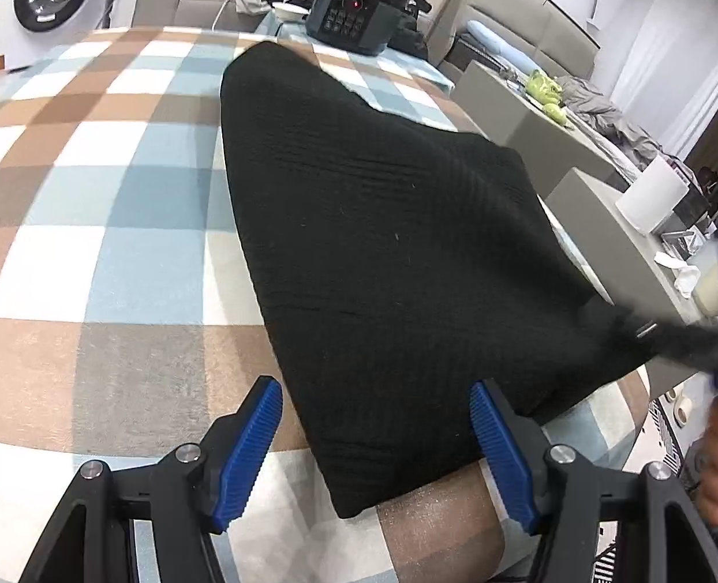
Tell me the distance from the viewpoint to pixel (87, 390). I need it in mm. 129 mm from the camera.
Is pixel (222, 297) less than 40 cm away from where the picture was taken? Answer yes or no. Yes
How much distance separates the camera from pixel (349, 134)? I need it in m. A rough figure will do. Approximately 0.25 m.
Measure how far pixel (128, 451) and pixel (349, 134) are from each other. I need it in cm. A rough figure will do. My estimate is 25 cm.
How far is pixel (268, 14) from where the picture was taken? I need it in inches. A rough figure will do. That's 45 in.
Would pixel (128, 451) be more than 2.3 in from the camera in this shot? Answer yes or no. Yes
